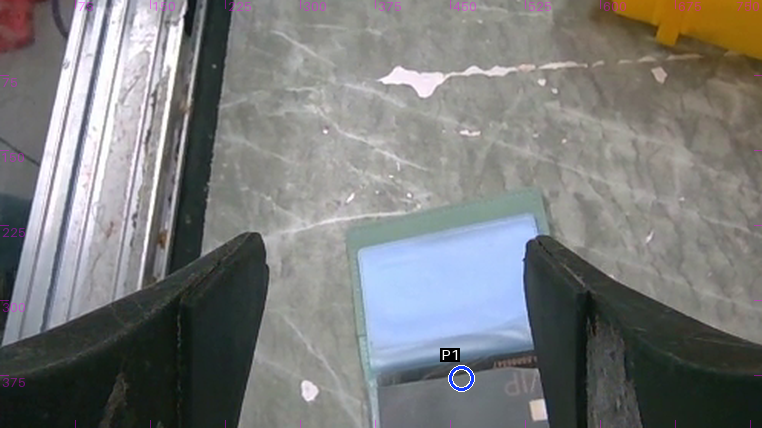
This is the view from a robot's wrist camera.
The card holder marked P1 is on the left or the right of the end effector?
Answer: right
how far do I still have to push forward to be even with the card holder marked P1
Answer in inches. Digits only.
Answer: 0.8
